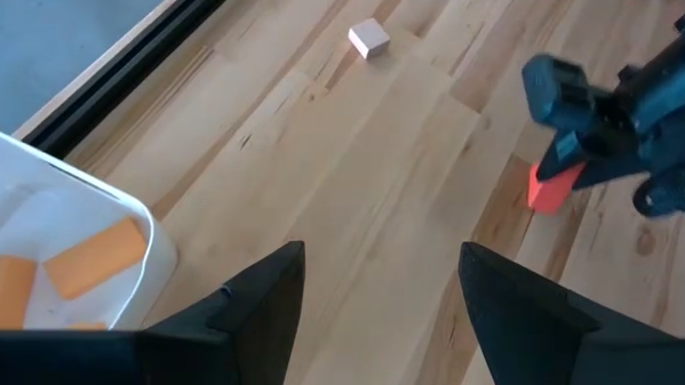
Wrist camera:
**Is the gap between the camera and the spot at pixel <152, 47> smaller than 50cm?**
Yes

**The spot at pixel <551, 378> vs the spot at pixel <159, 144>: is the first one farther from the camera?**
No

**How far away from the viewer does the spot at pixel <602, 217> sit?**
34.6cm

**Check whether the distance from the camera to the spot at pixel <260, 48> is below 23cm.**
No

